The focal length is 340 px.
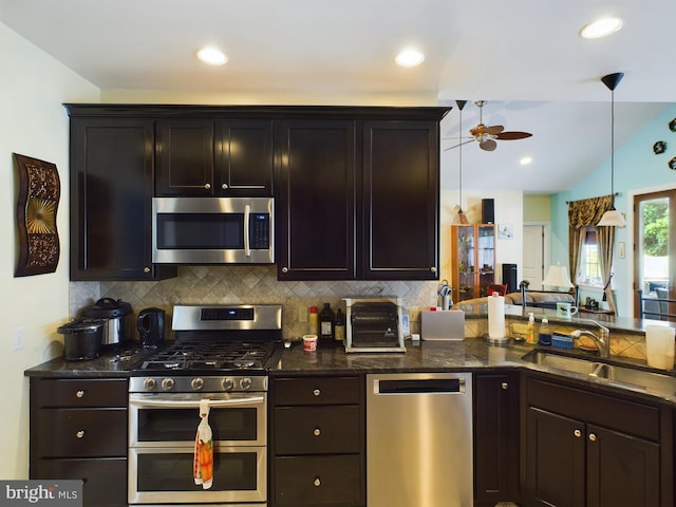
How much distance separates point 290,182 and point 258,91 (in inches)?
30.6

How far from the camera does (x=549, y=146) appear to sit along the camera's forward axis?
6176 millimetres

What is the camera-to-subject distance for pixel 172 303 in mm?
2557

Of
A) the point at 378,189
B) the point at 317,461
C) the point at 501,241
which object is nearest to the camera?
the point at 317,461

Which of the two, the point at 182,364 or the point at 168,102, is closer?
the point at 182,364

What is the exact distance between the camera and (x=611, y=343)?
219 cm

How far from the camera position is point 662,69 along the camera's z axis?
7.22 ft

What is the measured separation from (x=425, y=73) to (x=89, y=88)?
2.31 meters

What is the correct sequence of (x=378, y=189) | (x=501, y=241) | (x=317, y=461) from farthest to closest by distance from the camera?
(x=501, y=241), (x=378, y=189), (x=317, y=461)

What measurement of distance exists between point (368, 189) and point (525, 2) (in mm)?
1223

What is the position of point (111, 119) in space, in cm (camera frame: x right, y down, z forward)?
(-149, -88, 223)

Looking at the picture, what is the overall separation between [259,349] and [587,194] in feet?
25.5

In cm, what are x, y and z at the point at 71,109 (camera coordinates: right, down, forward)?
(-173, -93, 219)

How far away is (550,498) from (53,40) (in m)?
3.79

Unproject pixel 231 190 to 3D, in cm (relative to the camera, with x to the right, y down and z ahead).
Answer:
(-71, -42, 225)

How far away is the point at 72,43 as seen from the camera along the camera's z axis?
192 cm

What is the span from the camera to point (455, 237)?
7316mm

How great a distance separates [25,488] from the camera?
5.88ft

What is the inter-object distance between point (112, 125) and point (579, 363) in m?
3.44

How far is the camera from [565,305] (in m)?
2.57

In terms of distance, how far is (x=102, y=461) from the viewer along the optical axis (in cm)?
188

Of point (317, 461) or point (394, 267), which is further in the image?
point (394, 267)
